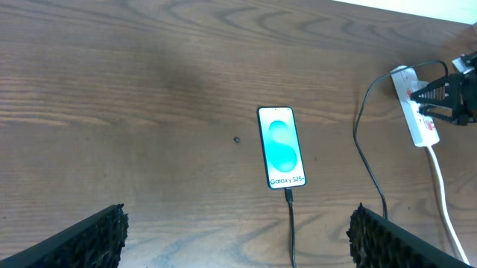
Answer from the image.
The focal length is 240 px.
[INFO] the phone left/right of gripper: right
[INFO] camera depth of the phone: 47.2 cm
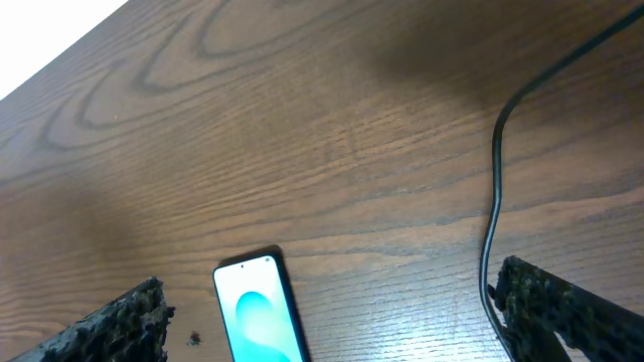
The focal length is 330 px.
[INFO] the phone left/right of gripper: left
[INFO] camera depth of the phone: 28.2 cm
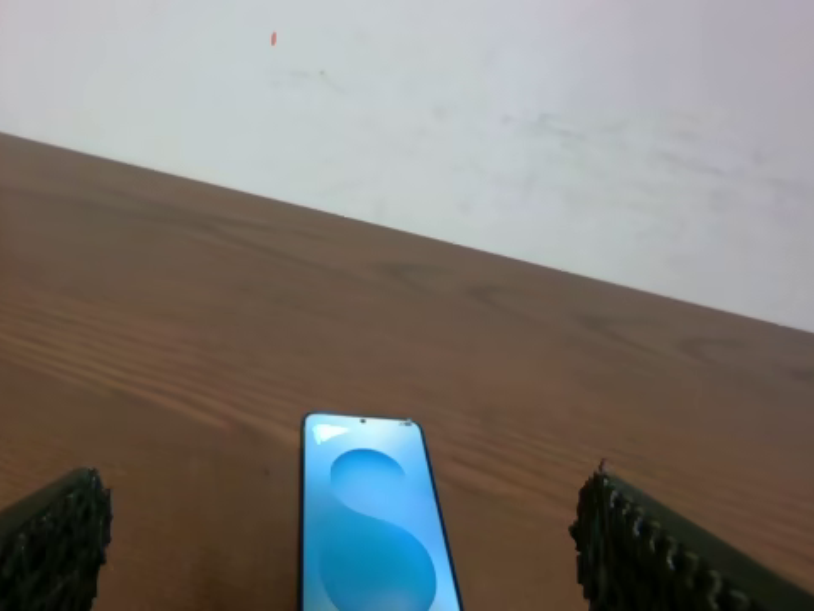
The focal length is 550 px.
[INFO] the phone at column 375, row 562 left/right of gripper: right
[INFO] camera depth of the phone: 26.7 cm
